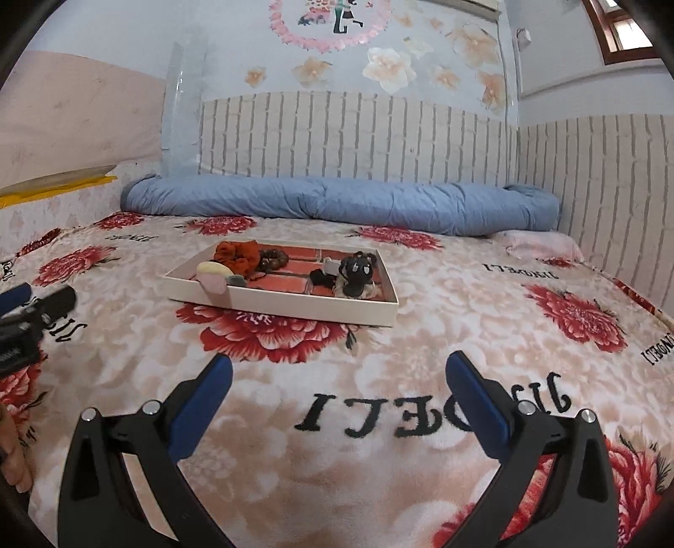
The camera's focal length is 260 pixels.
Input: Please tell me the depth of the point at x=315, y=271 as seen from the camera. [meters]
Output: about 0.427 meters
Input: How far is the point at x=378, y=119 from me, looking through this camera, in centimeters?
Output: about 113.9 centimeters
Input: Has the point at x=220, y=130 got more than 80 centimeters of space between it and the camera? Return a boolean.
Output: true
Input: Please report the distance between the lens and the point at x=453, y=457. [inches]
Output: about 5.7 inches
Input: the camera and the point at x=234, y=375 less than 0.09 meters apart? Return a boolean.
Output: false
